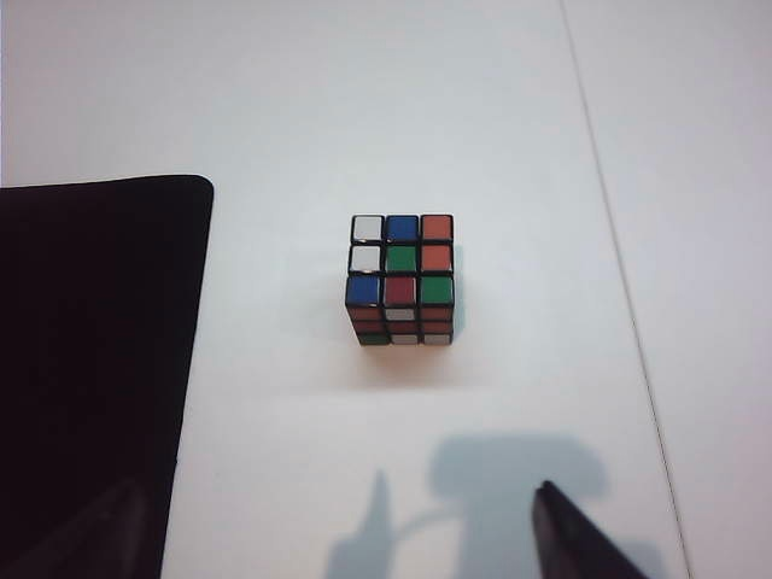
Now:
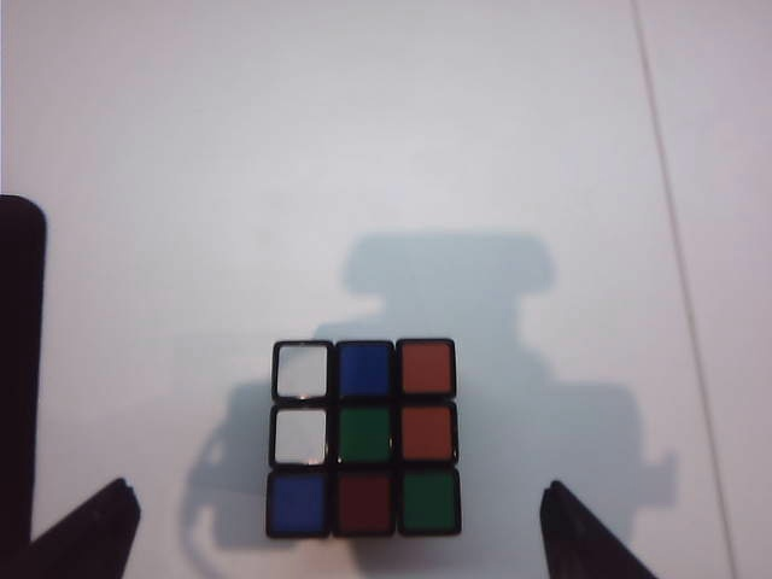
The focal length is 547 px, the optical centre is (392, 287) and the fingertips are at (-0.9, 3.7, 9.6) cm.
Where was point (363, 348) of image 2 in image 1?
[401, 218]
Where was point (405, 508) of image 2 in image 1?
[423, 293]
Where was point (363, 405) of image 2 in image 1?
[401, 245]
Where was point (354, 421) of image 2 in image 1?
[395, 252]
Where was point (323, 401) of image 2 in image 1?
[379, 242]
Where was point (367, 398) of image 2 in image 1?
[403, 241]
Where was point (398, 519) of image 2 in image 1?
[420, 298]
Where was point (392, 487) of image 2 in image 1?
[416, 284]
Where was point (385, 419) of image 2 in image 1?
[413, 251]
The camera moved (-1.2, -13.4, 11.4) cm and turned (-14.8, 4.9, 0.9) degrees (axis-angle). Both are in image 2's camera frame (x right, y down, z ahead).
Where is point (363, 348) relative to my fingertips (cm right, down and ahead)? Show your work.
Match in image 1: (401, 218)
Lens distortion: small
Without the rotation = (401, 218) rotated by (14.8, -4.9, -0.9) degrees = (351, 66)
Parallax in y = 66 − 348 = -282 px
Pixels from centre = 66 − 287 = -221 px
Depth = (focal length × move down − pixels from centre × move ahead) / parallax = (547 × (-13.4) − (-221) × 11.4) / (-282) = (-7329.8 − (-2519.4)) / (-282) = -4810.4 / (-282) = 17.1 cm
Right of the camera = (x − centre x) × depth / focal length = (363 − 392) × 17.1 / 547 = -0.9 cm
Down from the camera = (y − centre y) × depth / focal length = (348 − 287) × 17.1 / 547 = 1.9 cm
Offset = (right, down, depth) − fingertips = (-0.9, 1.9, 17.1) − (-0.9, 3.7, 9.6) = (0.0, -1.8, 7.5) cm
If I closed now, would that point be between the fingertips? no
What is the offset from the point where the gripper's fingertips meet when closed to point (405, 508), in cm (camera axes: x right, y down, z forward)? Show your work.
Match in image 1: (423, 293)
Lens distortion: small
Without the rotation = (423, 293) rotated by (14.8, -4.9, -0.9) degrees = (375, 149)
Parallax in y = 149 − 508 = -359 px
Pixels from centre = 149 − 287 = -138 px
Depth = (focal length × move down − pixels from centre × move ahead) / parallax = (547 × (-13.4) − (-138) × 11.4) / (-359) = (-7329.8 − (-1573.2)) / (-359) = -5756.6 / (-359) = 16.0 cm
Right of the camera = (x − centre x) × depth / focal length = (405 − 392) × 16.0 / 547 = 0.4 cm
Down from the camera = (y − centre y) × depth / focal length = (508 − 287) × 16.0 / 547 = 6.5 cm
Offset = (right, down, depth) − fingertips = (0.4, 6.5, 16.0) − (-0.9, 3.7, 9.6) = (1.3, 2.8, 6.4) cm
If I closed now, would that point be between the fingertips? no
